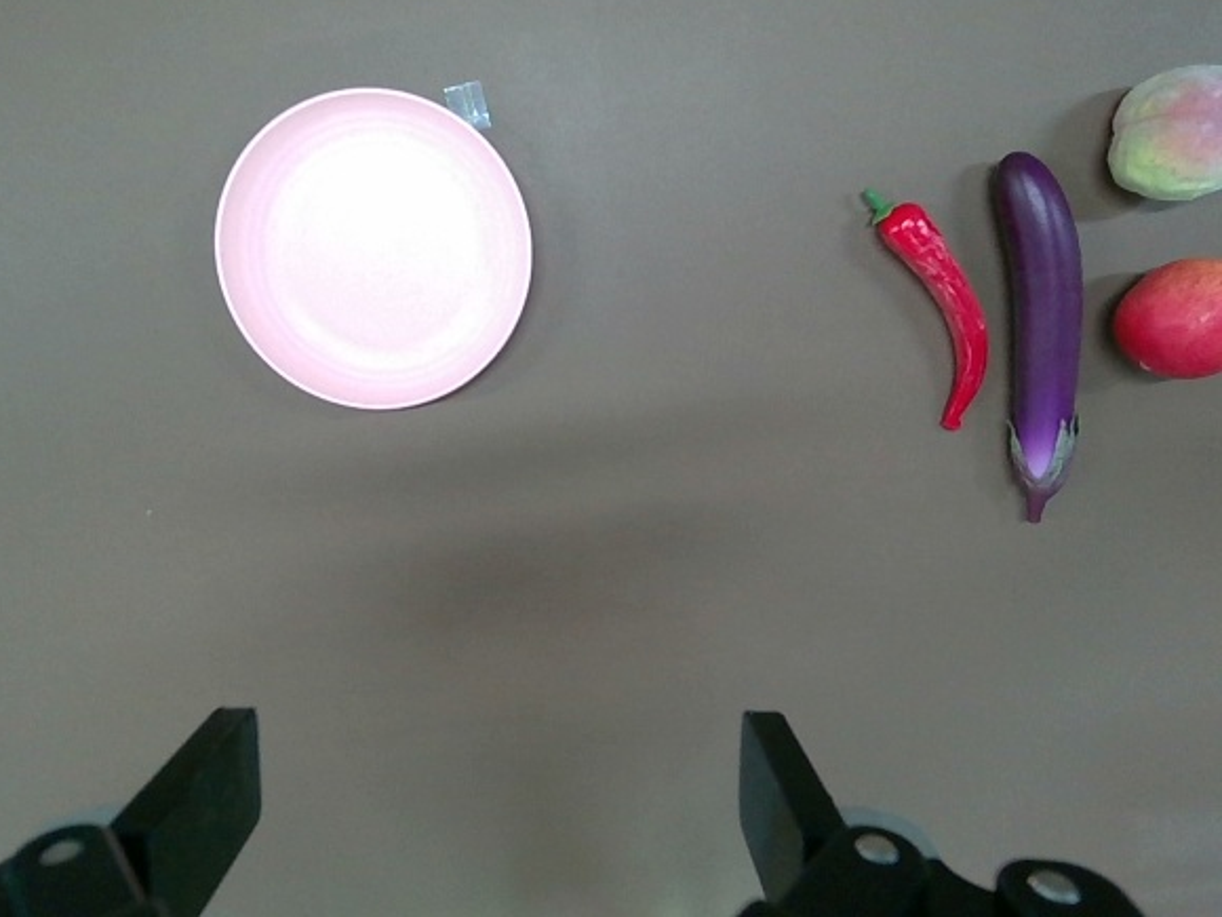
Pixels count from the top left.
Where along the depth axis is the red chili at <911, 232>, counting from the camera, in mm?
Looks like 519mm.

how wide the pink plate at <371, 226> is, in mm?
Somewhere near 193mm.

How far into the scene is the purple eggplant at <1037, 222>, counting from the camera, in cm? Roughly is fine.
Roughly 51cm from the viewpoint.

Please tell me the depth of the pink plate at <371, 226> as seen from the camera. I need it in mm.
About 520mm.

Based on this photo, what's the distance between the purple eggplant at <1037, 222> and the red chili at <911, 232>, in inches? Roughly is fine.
3in or so.

